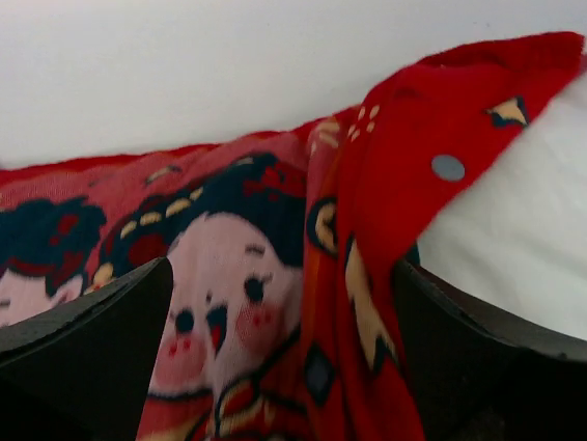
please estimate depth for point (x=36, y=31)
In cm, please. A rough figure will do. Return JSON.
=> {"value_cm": 48}
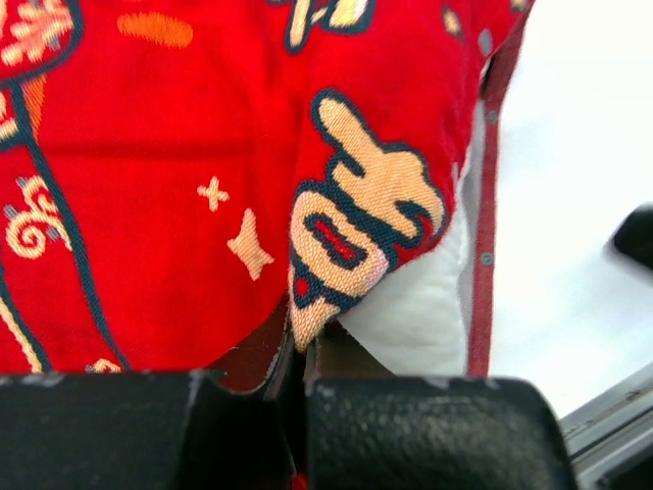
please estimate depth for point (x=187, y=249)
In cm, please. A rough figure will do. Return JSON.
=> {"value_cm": 14}
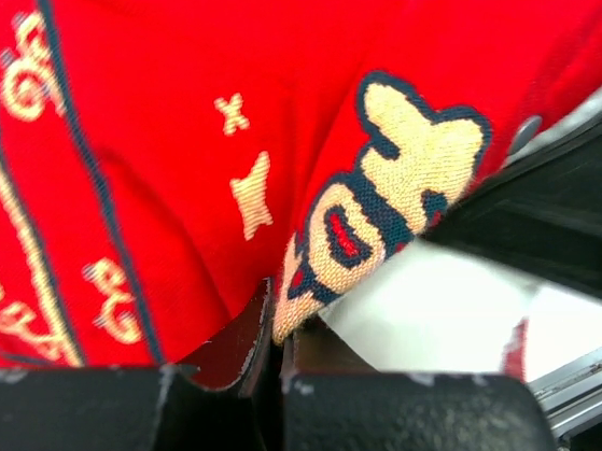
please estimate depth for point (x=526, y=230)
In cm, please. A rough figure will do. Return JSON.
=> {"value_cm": 16}
